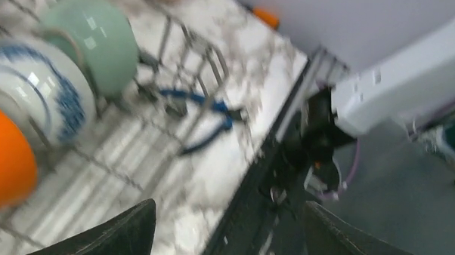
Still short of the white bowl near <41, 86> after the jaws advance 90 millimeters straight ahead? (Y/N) Y
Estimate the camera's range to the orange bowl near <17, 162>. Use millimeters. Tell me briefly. The estimated depth of the orange bowl near <17, 162> from the camera is 258 millimeters.
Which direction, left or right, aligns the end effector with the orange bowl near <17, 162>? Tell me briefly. For alignment with the orange bowl near <17, 162>, the direction of travel is left.
